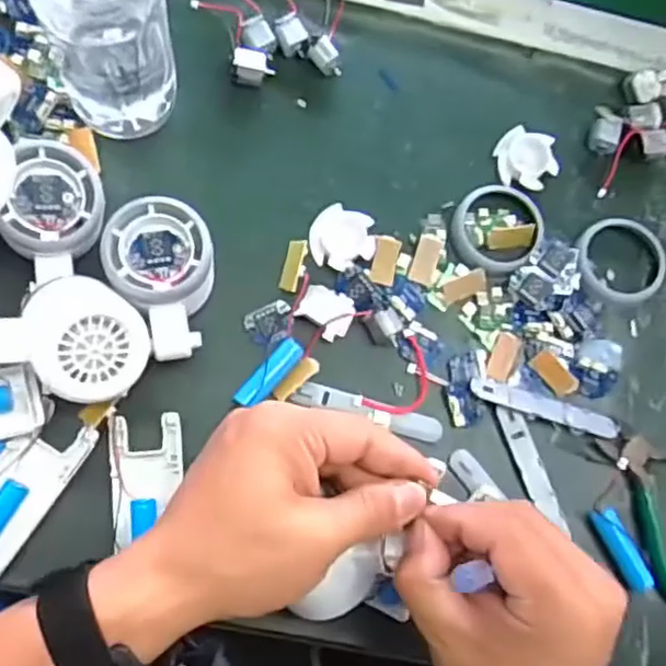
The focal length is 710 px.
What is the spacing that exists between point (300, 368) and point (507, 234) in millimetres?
159

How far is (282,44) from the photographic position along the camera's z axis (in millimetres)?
465

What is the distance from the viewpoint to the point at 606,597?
0.972ft

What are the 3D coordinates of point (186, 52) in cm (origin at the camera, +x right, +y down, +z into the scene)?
(-9.3, -17.9, 46.1)

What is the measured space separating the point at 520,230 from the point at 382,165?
0.099m

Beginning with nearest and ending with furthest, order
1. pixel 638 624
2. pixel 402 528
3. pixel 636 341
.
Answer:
pixel 402 528, pixel 638 624, pixel 636 341

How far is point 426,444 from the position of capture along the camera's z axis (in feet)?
1.396

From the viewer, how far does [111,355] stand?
365mm

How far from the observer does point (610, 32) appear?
1.662 ft

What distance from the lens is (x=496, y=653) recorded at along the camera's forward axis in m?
0.301

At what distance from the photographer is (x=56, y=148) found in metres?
0.382

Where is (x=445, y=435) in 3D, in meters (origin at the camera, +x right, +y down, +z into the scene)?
(0.068, 0.062, 0.426)

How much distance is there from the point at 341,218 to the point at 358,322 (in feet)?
0.213

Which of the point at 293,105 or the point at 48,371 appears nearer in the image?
the point at 48,371

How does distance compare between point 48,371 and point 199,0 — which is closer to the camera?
point 48,371

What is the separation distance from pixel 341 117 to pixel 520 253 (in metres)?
0.147

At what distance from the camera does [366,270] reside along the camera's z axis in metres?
0.446

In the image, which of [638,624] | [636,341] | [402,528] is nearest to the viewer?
[402,528]

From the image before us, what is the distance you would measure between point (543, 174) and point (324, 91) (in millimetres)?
153

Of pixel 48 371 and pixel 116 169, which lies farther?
pixel 116 169

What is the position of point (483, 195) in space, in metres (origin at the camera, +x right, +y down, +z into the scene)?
(0.097, -0.089, 0.466)

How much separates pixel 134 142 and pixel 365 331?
18.8 centimetres

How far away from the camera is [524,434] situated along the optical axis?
0.434m
